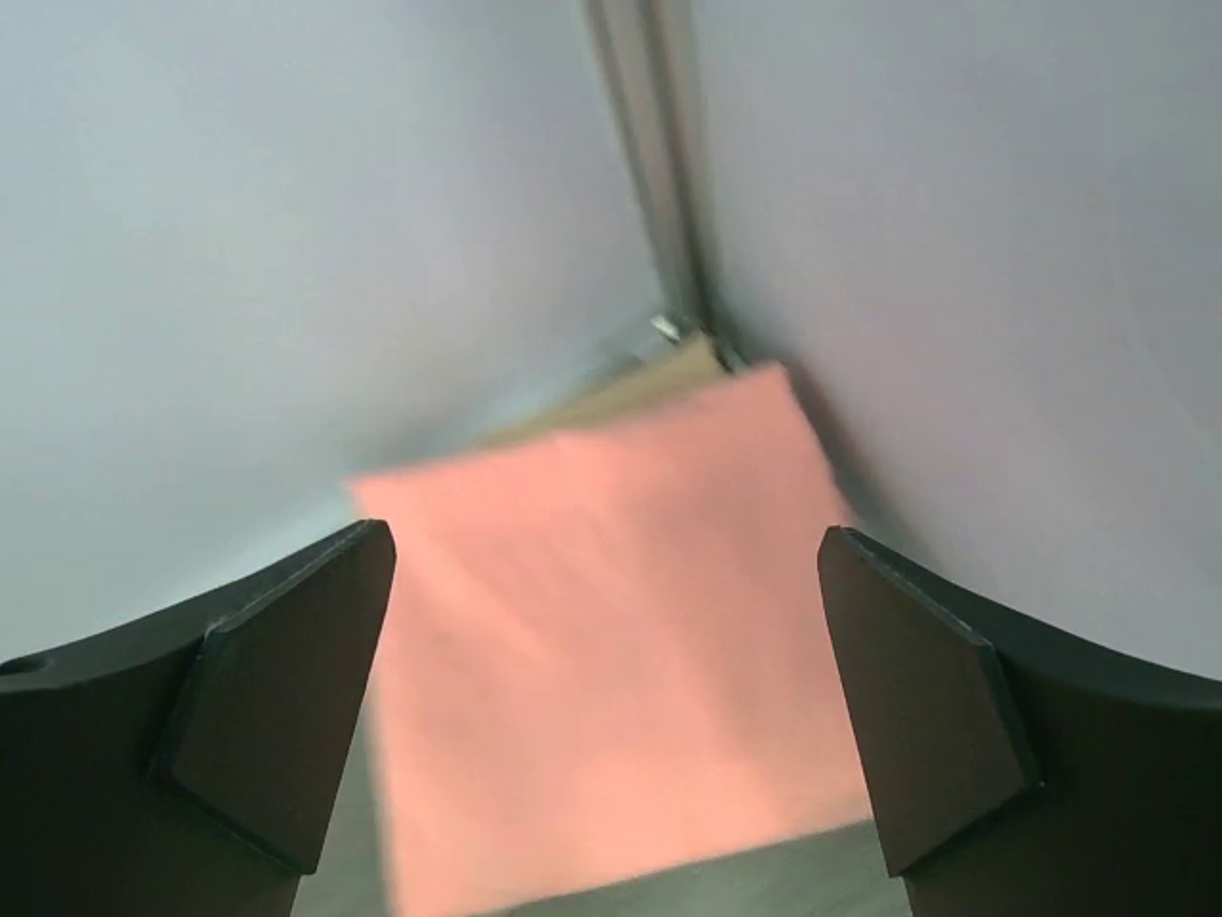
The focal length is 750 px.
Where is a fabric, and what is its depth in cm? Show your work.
Location: (608, 705)
Edges: (552, 437), (658, 867)
Size in pixels = sqrt((658 - 552)^2 + (867 - 437)^2) = 443 px
Real size: about 21.7 cm
Distance from the camera = focal length * real size / size in pixels = 750 * 21.7 / 443 = 36.7 cm
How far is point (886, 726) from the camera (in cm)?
11.4
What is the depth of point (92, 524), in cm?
36.4
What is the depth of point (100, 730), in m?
0.067
